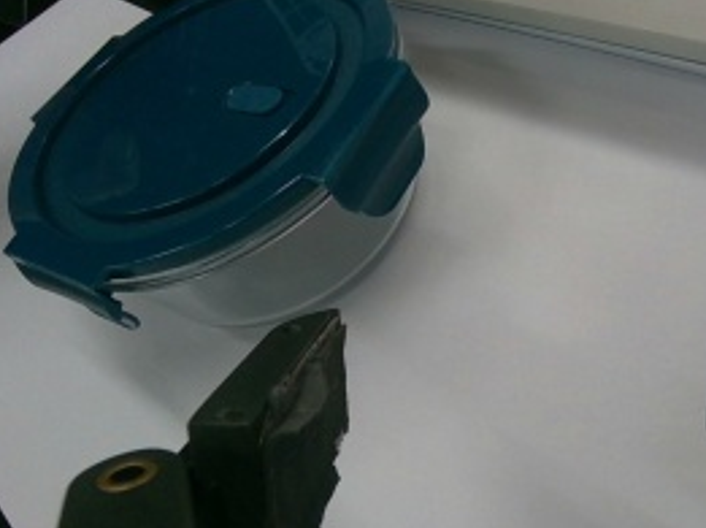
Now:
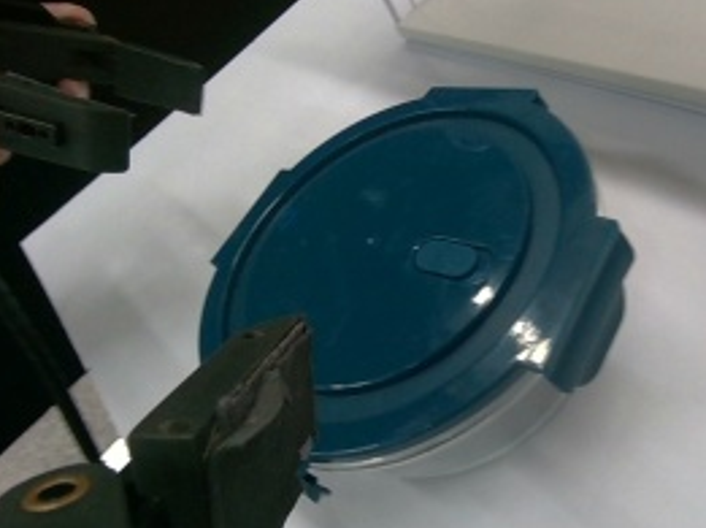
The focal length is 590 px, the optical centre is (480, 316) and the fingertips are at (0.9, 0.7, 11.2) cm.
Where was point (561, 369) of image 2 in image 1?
[345, 186]
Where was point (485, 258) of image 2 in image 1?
[290, 97]
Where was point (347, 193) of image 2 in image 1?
[173, 53]
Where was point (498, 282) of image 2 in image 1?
[298, 115]
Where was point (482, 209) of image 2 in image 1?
[293, 57]
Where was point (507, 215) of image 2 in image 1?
[313, 61]
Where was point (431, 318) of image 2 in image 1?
[235, 150]
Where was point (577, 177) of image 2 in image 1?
[380, 24]
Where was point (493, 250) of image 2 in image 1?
[298, 90]
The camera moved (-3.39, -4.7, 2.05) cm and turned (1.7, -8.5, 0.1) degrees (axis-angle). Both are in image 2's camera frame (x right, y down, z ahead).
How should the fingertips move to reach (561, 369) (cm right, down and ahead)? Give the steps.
In image 1: (345, 186)
Lens distortion: small
With the camera's turn undone = (345, 186) rotated by (-1.7, 8.5, -0.1) degrees = (435, 207)
Disparity in y = 207 - 369 = -162 px
Pixels from centre = 207 - 316 = -109 px
Depth = (focal length * move down - pixels from centre * move ahead) / disparity = (590 * (-4.7) - (-109) * 2.05) / (-162) = (-2773 - (-223.45)) / (-162) = -2549.55 / (-162) = 15.7 cm
Right of the camera = (x - centre x) * depth / focal length = (561 - 480) * 15.7 / 590 = 2.2 cm
Down from the camera = (y - centre y) * depth / focal length = (369 - 316) * 15.7 / 590 = 1.4 cm
From the fingertips = (right, down, depth) - fingertips = (2.2, 1.4, 15.7) - (0.9, 0.7, 11.2) = (1.3, 0.7, 4.5) cm
Would the fingertips close on that exact spot? no
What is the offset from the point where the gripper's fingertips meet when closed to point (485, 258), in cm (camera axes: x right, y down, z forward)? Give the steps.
In image 1: (290, 97)
Lens distortion: small
With the camera's turn undone = (290, 97) rotated by (-1.7, 8.5, -0.1) degrees = (384, 124)
Disparity in y = 124 - 258 = -134 px
Pixels from centre = 124 - 316 = -192 px
Depth = (focal length * move down - pixels from centre * move ahead) / disparity = (590 * (-4.7) - (-192) * 2.05) / (-134) = (-2773 - (-393.6)) / (-134) = -2379.4 / (-134) = 17.8 cm
Right of the camera = (x - centre x) * depth / focal length = (485 - 480) * 17.8 / 590 = 0.2 cm
Down from the camera = (y - centre y) * depth / focal length = (258 - 316) * 17.8 / 590 = -1.7 cm
From the fingertips = (right, down, depth) - fingertips = (0.2, -1.7, 17.8) - (0.9, 0.7, 11.2) = (-0.7, -2.4, 6.6) cm
Would the fingertips close on that exact spot? no
